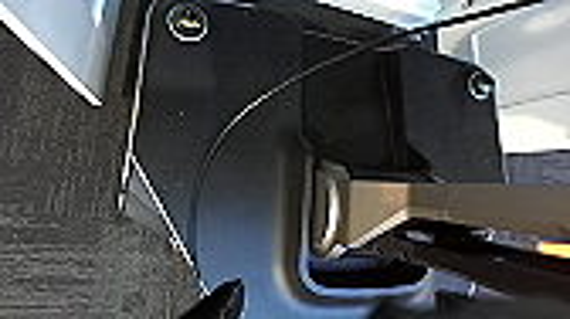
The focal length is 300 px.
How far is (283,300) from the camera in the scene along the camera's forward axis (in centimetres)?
39.2

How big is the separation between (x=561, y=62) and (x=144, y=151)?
746 mm

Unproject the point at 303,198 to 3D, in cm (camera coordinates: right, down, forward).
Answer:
(3.0, 4.0, 39.5)

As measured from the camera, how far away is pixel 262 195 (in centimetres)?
41.1

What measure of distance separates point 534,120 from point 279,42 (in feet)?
1.817

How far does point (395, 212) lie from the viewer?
0.279 m

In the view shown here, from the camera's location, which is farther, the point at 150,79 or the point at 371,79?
the point at 371,79

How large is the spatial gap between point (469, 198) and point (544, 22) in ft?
1.996

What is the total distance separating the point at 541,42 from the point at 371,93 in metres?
0.371

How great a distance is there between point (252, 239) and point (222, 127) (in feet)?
0.508

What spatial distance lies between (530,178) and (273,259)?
1.033 m

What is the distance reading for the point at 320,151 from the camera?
48.1 cm

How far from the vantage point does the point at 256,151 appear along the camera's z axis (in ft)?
1.382

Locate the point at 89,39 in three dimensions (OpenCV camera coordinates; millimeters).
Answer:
(-272, -184, 430)

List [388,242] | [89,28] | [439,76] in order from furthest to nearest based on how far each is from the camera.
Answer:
[439,76], [89,28], [388,242]

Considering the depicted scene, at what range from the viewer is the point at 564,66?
0.565m

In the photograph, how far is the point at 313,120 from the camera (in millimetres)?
492

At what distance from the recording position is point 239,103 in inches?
16.79

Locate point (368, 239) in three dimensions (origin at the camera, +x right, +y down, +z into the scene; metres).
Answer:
(0.091, 0.074, 0.315)

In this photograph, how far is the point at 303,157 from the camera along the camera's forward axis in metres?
0.408

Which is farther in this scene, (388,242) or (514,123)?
(514,123)

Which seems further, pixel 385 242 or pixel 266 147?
pixel 266 147

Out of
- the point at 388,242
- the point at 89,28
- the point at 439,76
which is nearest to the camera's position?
the point at 388,242
